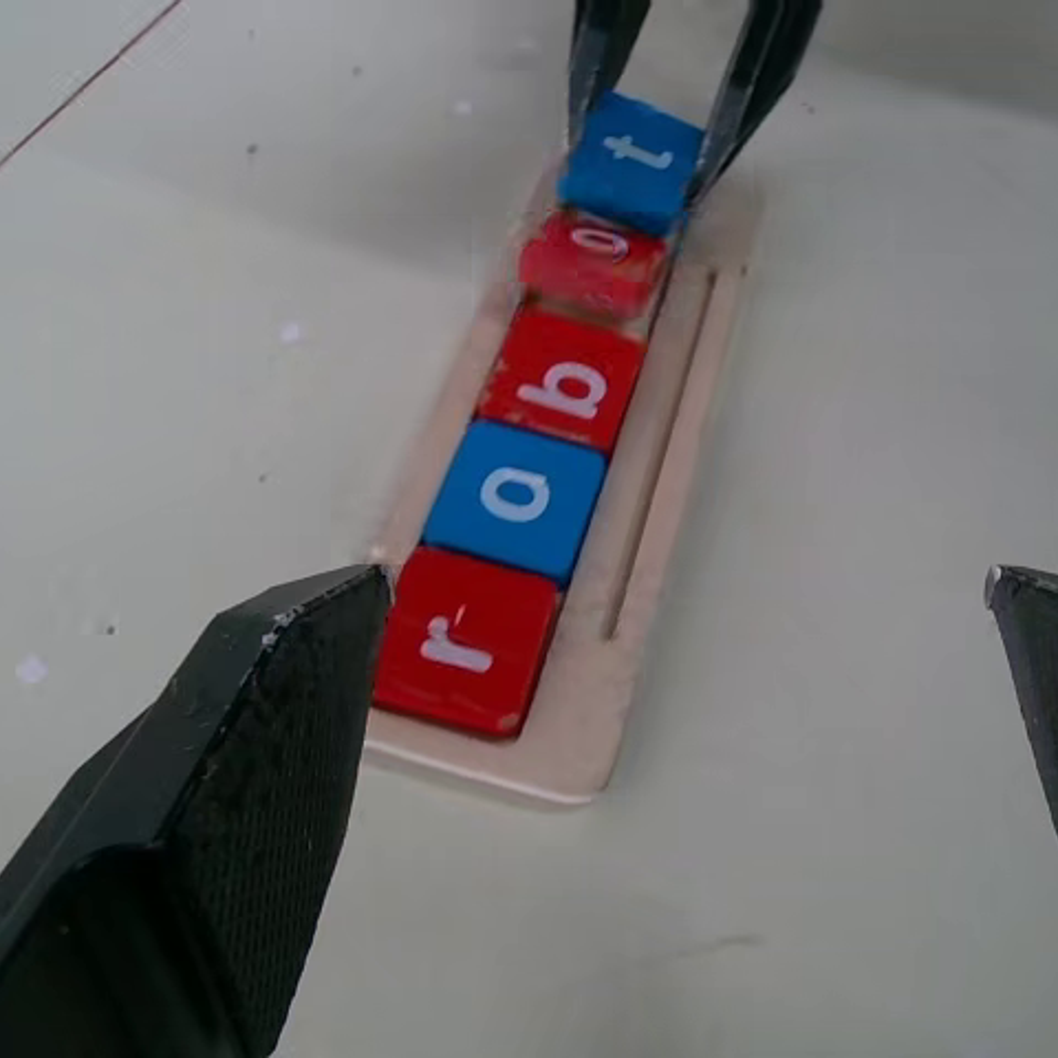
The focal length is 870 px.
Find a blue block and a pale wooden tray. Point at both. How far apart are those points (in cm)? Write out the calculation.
Blue block: pixel (516, 497), depth ~ 18.4 cm
Pale wooden tray: pixel (560, 761), depth ~ 16.3 cm
Difference in the image plane ~ 5.2 cm
Depth difference = 18.4 - 16.3 = 2.1 cm
Total distance = sqrt(difference in the image plane**2 + depth difference**2) = sqrt(5.2**2 + 2.1**2) = 5.6 cm
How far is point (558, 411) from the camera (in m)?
0.195
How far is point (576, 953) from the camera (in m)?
0.150
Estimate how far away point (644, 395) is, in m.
0.203
